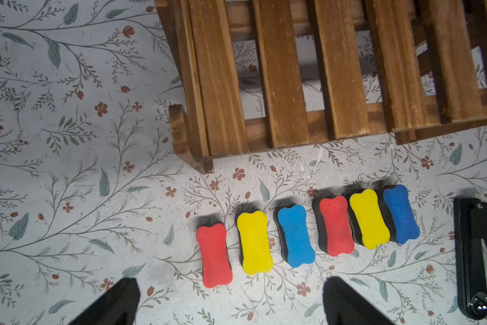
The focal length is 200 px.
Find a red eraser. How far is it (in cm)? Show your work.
Pixel: (211, 236)
Edge pixels: (202, 257), (227, 253)
Span in pixels = √((227 - 202)² + (257 - 253)²) = 25 px
True span ≈ 3.1 cm
Depth = focal length × true span / span in pixels = 200 × 3.1 / 25 = 24.8 cm
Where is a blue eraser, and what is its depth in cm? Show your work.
Pixel: (299, 253)
Edge pixels: (280, 239), (307, 233)
Span in pixels = √((307 - 280)² + (239 - 233)²) = 28 px
True span ≈ 3.4 cm
Depth = focal length × true span / span in pixels = 200 × 3.4 / 28 = 24.3 cm
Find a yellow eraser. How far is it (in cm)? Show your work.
Pixel: (256, 258)
Edge pixels: (241, 244), (268, 241)
Span in pixels = √((268 - 241)² + (244 - 241)²) = 27 px
True span ≈ 3.3 cm
Depth = focal length × true span / span in pixels = 200 × 3.3 / 27 = 24.4 cm
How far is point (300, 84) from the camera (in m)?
0.119
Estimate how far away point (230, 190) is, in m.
0.262
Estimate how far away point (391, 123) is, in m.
0.127
